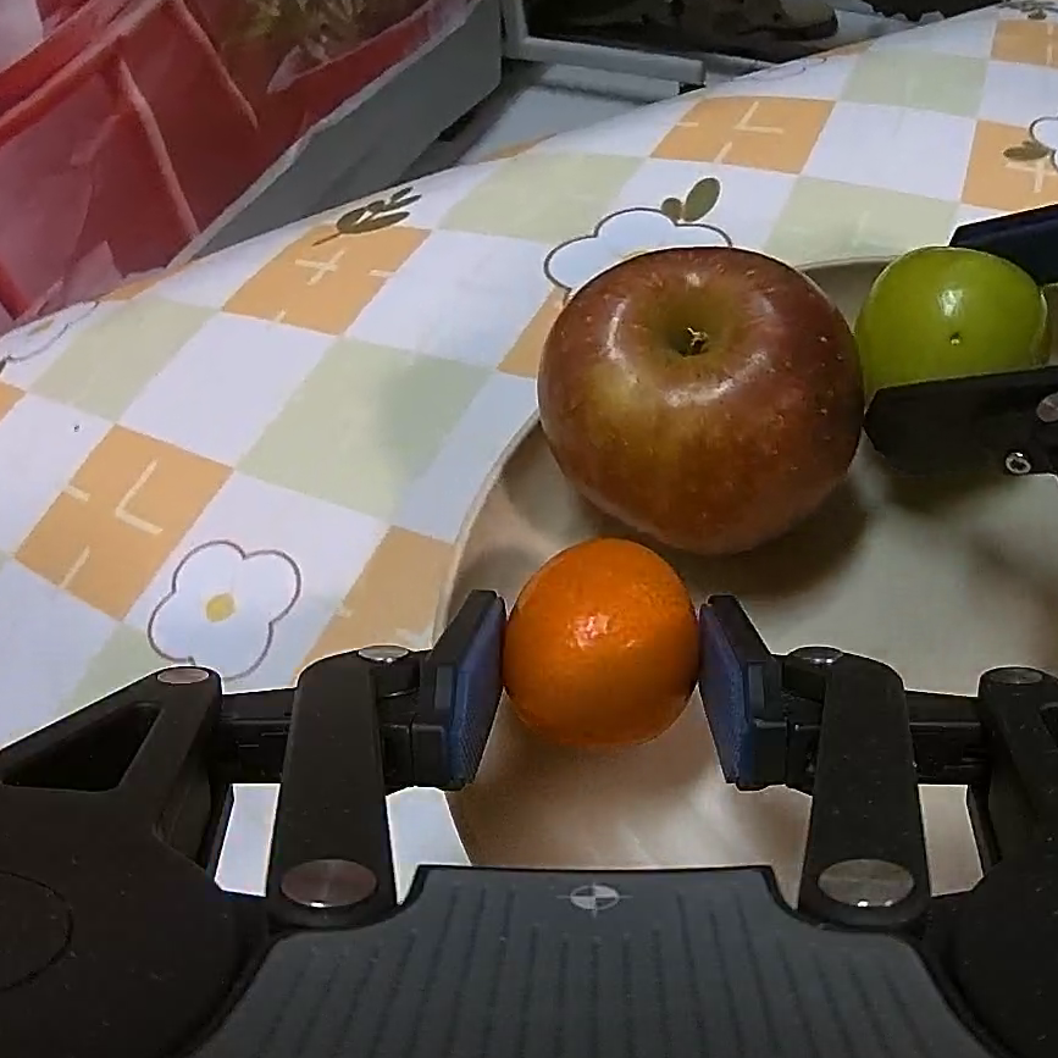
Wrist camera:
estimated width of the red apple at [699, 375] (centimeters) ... 6.4
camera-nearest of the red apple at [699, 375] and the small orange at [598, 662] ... small orange
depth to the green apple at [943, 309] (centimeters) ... 18.6
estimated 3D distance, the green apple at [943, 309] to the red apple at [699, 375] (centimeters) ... 6.0
